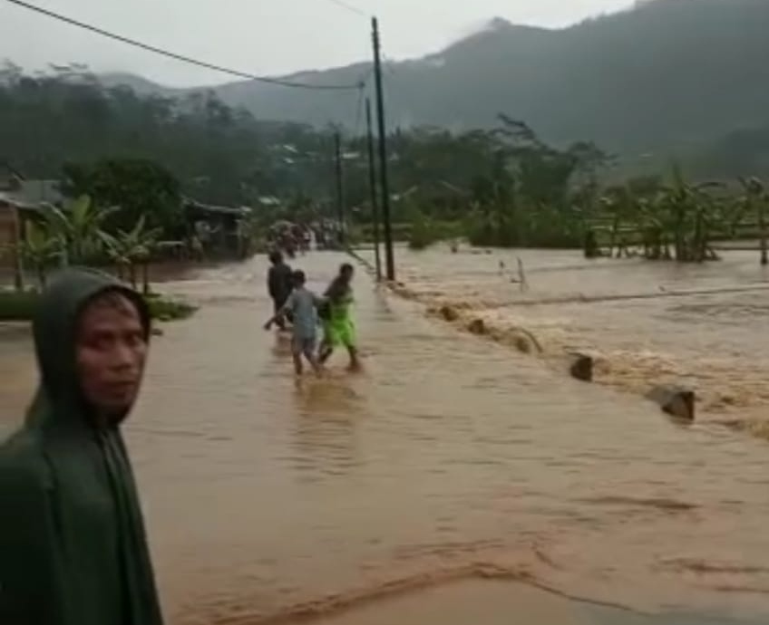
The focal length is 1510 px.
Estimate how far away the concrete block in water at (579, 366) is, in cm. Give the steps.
Opposite edges: (581, 353), (581, 381)
Real size ~ 29.9 cm
Size in the image = 381 - 353 = 28 px
Distance from the camera = focal length * real size / size in the image = 1510 * 29.9 / 28 = 1612.5 cm
